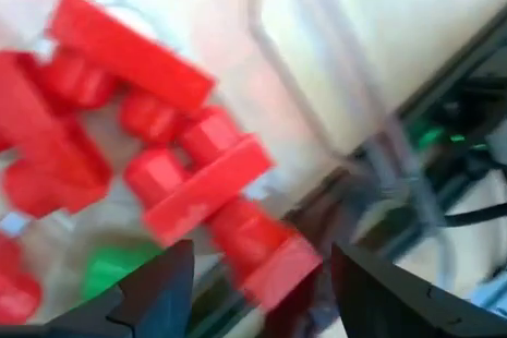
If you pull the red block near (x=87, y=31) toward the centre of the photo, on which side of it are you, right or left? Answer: Right
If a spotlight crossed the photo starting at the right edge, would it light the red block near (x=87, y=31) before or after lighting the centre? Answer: After
